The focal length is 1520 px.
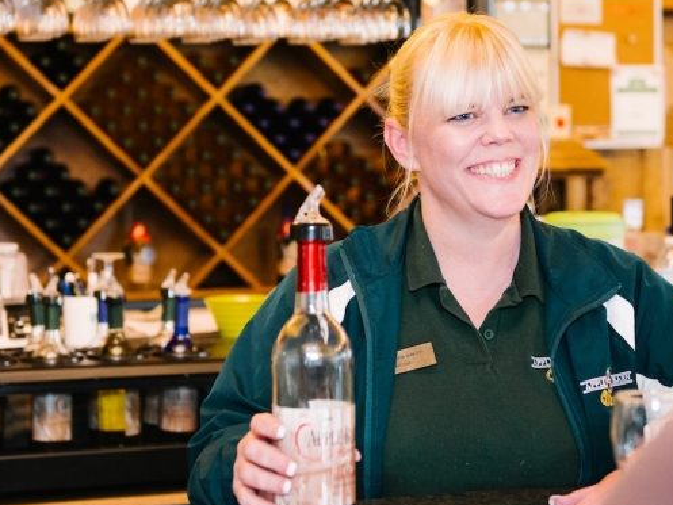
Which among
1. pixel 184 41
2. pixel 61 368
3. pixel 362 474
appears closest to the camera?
pixel 362 474

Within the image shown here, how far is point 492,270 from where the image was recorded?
2416 mm

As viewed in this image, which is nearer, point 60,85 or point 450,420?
point 450,420

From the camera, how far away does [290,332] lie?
1.74 m

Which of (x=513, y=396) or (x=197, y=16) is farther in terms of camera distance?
(x=197, y=16)

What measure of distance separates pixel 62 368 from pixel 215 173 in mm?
1811

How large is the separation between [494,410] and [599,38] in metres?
4.96

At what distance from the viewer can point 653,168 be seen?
722 centimetres

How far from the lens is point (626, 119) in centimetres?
709

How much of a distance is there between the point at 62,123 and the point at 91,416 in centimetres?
182

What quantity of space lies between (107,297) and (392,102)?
189cm

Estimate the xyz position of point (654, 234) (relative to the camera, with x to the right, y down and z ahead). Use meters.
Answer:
(1.05, -0.06, 4.99)

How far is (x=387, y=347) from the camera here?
2.30m

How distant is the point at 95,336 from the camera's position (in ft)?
14.0

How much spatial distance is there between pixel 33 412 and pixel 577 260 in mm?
2107

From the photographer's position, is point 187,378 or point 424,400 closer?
point 424,400

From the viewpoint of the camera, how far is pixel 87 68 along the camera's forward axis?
5385mm

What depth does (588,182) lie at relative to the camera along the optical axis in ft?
21.7

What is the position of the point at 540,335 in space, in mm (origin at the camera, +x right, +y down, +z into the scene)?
(318, 128, 2356)

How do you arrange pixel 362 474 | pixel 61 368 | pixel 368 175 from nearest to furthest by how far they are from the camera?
1. pixel 362 474
2. pixel 61 368
3. pixel 368 175

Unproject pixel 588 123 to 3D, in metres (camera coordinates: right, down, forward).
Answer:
(1.18, -0.60, 7.05)

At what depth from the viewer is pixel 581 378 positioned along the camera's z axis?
230 centimetres

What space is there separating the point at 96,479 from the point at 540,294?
77.2 inches
